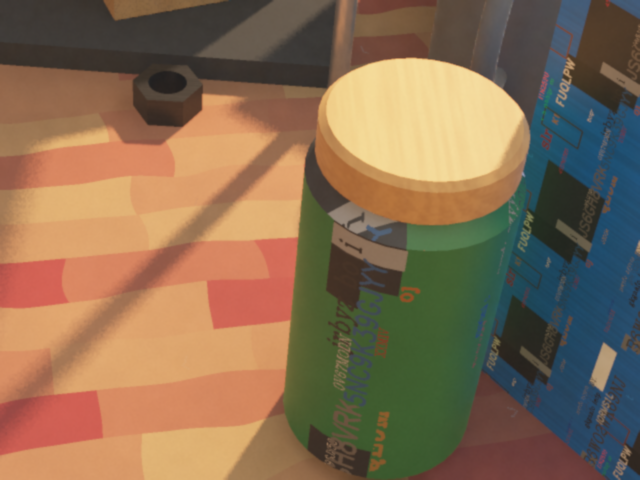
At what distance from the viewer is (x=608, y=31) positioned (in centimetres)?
32.4

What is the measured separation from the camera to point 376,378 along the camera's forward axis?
35.5 centimetres

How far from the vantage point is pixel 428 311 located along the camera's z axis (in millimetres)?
336

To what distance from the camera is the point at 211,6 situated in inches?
22.25

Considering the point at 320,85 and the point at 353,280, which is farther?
the point at 320,85

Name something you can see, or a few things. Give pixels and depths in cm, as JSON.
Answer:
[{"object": "jar", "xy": [400, 262], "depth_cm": 32.3}]

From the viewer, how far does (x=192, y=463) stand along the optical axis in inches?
15.52

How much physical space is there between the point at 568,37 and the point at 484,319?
83mm

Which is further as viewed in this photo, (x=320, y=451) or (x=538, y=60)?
(x=538, y=60)

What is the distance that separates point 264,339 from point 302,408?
0.055 m

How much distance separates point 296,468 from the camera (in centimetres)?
39.6

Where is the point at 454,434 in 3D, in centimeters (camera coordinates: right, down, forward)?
(4.3, 6.2, 38.9)

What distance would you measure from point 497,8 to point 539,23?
4.3 centimetres

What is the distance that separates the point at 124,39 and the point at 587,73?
0.263 meters

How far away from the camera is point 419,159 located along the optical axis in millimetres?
315

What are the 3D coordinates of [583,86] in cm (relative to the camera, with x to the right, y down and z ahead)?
(7.3, -4.2, 33.9)

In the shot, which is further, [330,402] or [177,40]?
[177,40]

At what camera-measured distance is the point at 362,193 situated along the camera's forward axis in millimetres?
316
